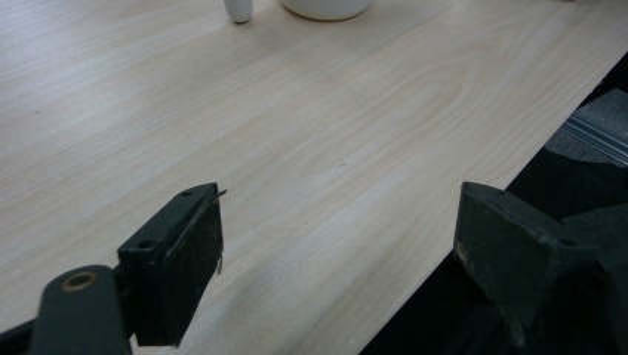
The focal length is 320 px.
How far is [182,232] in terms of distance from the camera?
0.240ft

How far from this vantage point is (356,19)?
0.222 m

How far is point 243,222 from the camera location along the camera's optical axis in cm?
13.1

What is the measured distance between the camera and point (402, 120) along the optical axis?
168mm

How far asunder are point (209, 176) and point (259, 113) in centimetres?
4.5

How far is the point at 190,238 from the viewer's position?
2.98 inches

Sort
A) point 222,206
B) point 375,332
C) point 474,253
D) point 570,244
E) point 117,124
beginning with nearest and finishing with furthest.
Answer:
point 570,244, point 474,253, point 375,332, point 222,206, point 117,124

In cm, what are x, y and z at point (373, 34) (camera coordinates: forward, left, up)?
(21.3, -4.0, 9.5)

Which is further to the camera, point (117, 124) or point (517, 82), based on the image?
point (517, 82)

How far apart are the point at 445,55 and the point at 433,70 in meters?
0.020

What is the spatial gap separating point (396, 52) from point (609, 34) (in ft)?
0.526

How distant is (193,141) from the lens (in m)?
0.154

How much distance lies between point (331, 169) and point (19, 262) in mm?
125

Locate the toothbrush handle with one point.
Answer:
[239,8]

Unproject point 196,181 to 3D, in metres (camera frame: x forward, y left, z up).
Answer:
(0.141, 0.052, -0.001)

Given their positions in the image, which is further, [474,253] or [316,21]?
[316,21]

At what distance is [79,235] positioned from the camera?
12.4cm

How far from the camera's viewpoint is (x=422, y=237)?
130 mm
